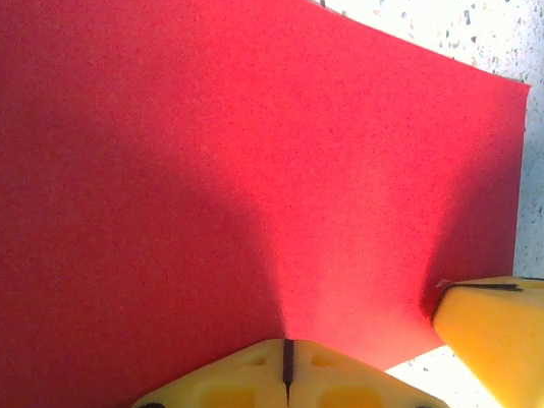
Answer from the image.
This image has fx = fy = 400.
<question>what is distance of the point at x=289, y=390 to the camera</question>
<answer>about 6.7 cm</answer>
<question>So how far is the point at x=354, y=63 from the point at x=289, y=390?</question>
<answer>about 7.3 cm</answer>
<question>Quick one: depth of the point at x=506, y=168?</question>
<answer>about 15.5 cm</answer>
<question>Say which is nearer to the lens: the point at x=217, y=288 or the point at x=465, y=294.</question>
<answer>the point at x=217, y=288</answer>
<question>How much distance separates the camera from the point at x=354, y=63?</question>
<answer>about 9.5 cm</answer>
<question>How far away from the viewer does the point at x=131, y=120 sit?</question>
<answer>about 6.5 cm</answer>
<question>the depth at the point at x=116, y=239?</question>
<answer>about 6.6 cm</answer>
<question>Distance of the point at x=116, y=239 relative to the point at x=506, y=168?</question>
<answer>about 15.1 cm</answer>
